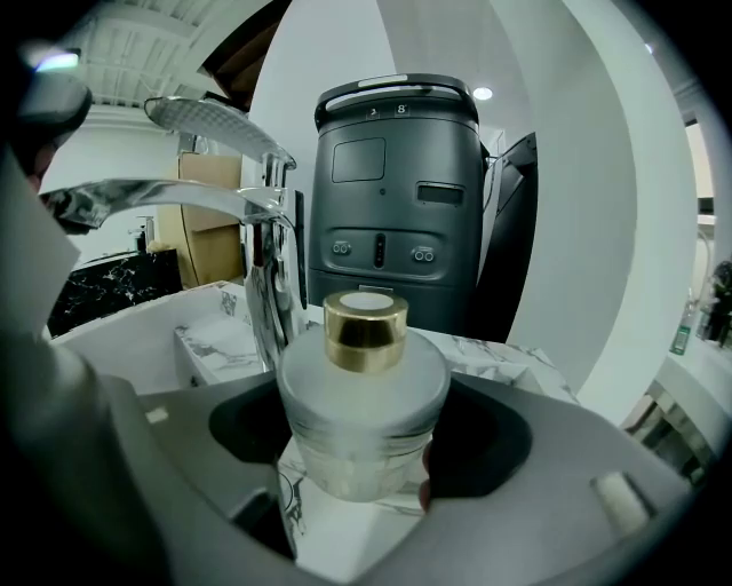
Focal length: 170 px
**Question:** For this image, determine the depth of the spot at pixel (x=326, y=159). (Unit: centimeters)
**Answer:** The depth is 44.9 cm.

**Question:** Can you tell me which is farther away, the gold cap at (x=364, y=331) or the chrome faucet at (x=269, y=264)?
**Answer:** The chrome faucet, I'd say.

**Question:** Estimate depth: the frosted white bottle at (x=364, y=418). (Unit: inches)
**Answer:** That's 1.8 in.

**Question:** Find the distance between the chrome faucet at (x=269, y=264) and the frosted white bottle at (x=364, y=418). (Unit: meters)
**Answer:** ~0.093 m

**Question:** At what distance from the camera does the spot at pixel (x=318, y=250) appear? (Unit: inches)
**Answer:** Estimated at 20.9 in.

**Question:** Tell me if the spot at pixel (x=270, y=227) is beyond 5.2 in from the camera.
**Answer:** no

